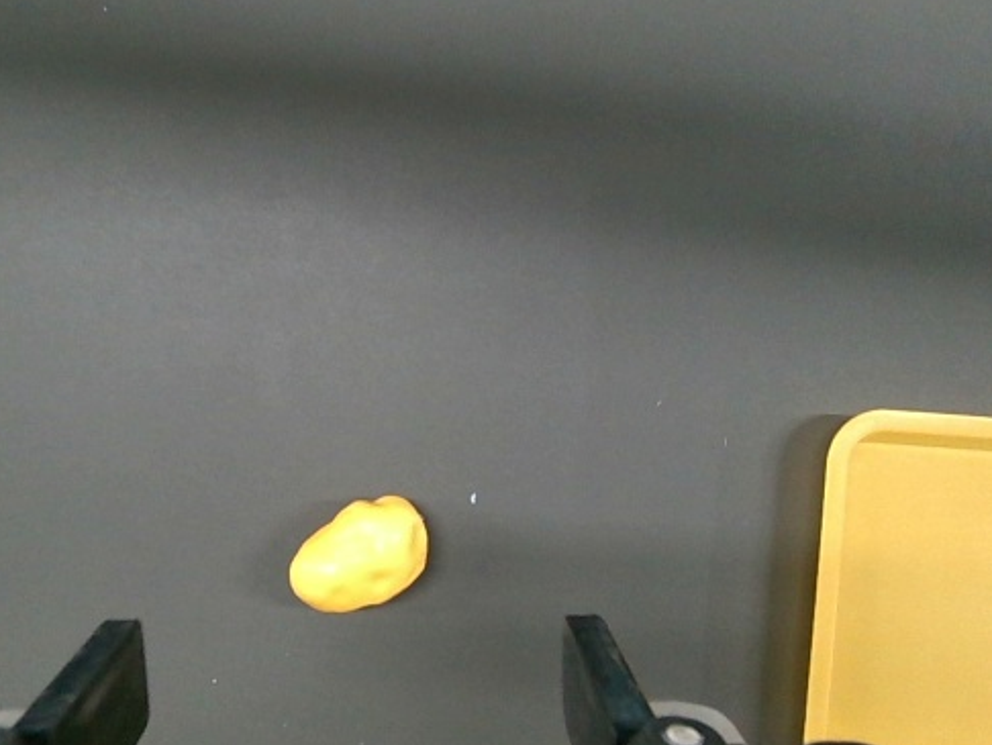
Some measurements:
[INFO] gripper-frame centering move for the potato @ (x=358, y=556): Left 0.02 m, then down 0.08 m.
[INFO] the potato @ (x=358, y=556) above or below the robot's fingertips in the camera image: Above.
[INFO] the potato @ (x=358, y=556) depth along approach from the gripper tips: 0.33 m.
